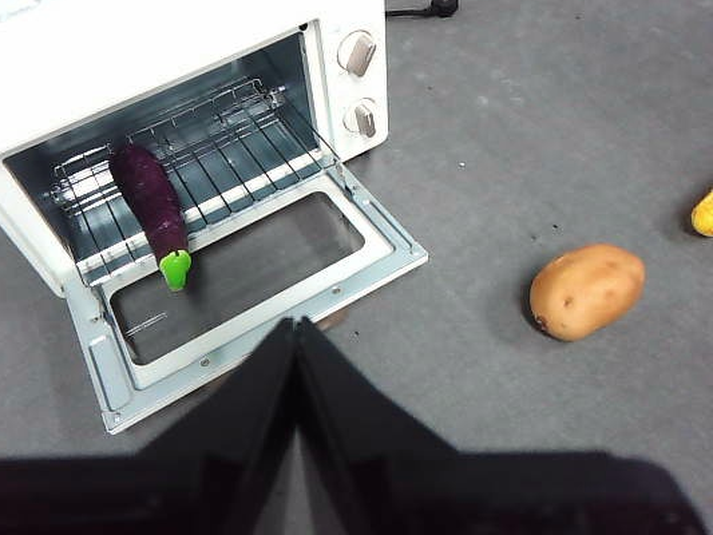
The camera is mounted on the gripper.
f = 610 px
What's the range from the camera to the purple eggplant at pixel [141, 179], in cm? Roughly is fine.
It's about 53 cm away.
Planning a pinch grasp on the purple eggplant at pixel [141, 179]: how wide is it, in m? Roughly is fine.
About 0.04 m across.
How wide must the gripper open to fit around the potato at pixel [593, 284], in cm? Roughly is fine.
My estimate is 6 cm.
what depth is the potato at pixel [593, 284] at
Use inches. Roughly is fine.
It's roughly 18 in from the lens.
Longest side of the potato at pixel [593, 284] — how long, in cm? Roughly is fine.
Maybe 9 cm.
